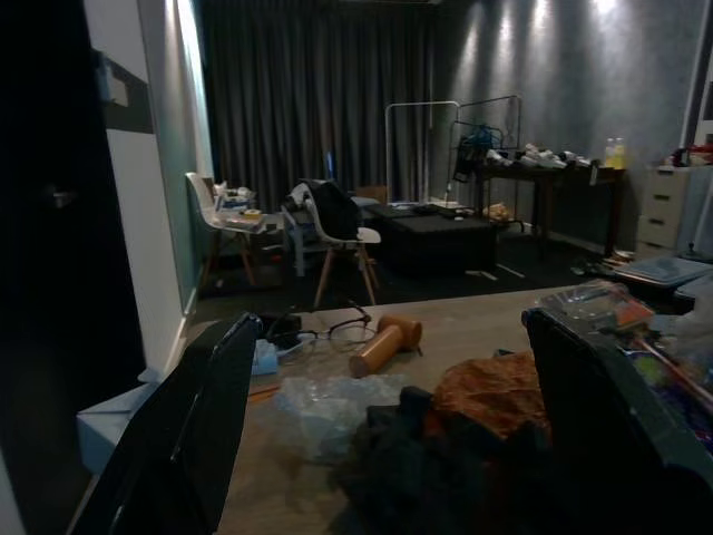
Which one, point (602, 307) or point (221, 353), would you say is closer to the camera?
point (221, 353)

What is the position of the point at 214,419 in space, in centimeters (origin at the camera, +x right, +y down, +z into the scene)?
(-2.6, 2.7, 7.9)

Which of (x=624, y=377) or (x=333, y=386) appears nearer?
(x=624, y=377)

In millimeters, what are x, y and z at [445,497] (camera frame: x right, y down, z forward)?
(51, 143, 278)

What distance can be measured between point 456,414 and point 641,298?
1.809 feet

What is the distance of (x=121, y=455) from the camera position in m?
0.065

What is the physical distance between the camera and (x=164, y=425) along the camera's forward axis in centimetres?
6.9

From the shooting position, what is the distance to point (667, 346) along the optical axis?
1.349ft

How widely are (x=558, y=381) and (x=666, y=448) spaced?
0.097 feet

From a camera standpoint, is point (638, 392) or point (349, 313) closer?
point (638, 392)

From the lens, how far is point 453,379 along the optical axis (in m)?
0.371

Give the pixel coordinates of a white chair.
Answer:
[334, 241]

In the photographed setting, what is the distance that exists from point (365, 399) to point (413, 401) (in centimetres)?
7.8

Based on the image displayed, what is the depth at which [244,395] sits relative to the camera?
9.7 cm

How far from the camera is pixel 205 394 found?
76 mm

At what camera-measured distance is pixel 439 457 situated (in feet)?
0.973

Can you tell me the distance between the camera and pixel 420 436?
0.326 metres

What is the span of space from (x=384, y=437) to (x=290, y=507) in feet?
0.314
